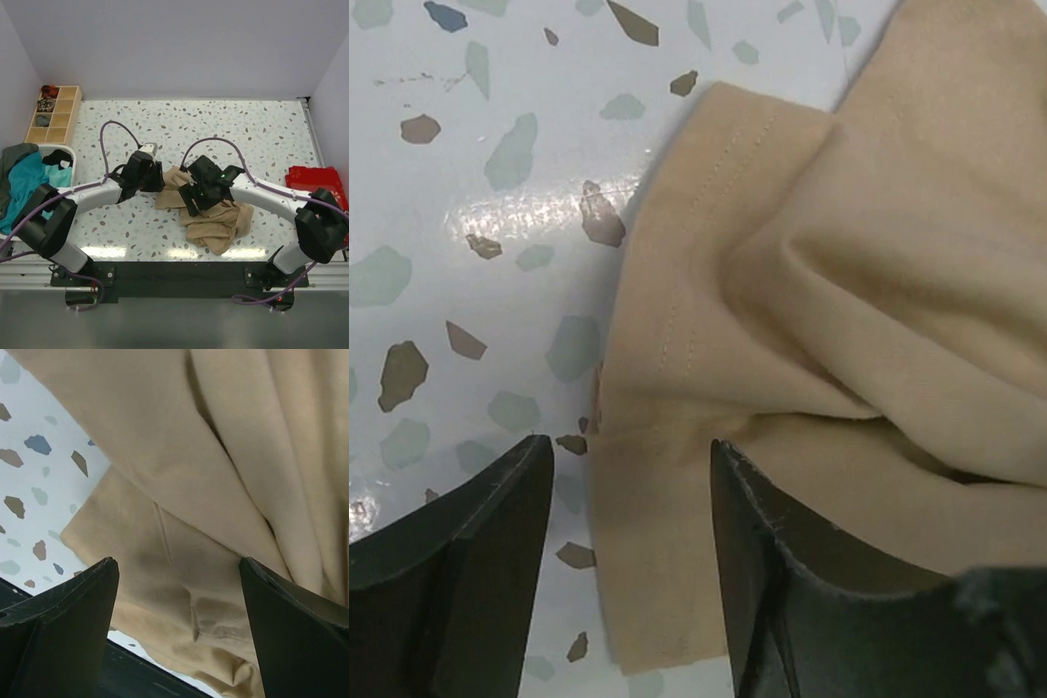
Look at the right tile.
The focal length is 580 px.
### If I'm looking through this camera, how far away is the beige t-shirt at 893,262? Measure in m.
~0.184 meters

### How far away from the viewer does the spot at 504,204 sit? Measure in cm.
~16.5 centimeters

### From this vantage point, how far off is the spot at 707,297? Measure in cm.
~17.8 centimeters

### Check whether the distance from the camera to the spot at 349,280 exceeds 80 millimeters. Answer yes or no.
Yes

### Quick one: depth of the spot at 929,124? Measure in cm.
~21.7 centimeters

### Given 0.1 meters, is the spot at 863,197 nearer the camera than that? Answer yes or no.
No

